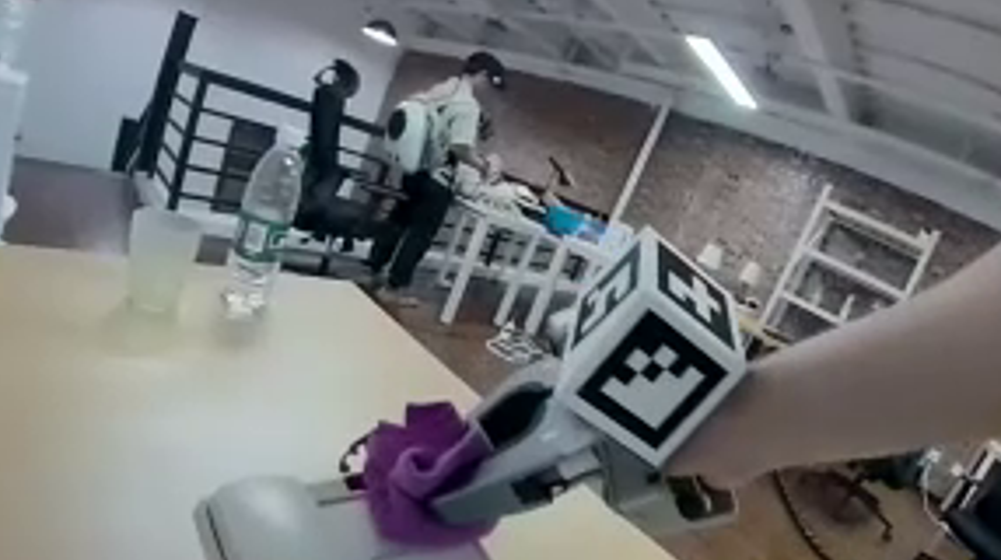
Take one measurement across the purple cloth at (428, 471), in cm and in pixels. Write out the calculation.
True span: about 8.6 cm
Edge pixels: (428, 404), (428, 547)
Span in pixels = 547 - 404 = 143 px
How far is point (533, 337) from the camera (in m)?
3.91
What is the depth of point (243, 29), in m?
4.57
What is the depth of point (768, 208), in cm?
481.8
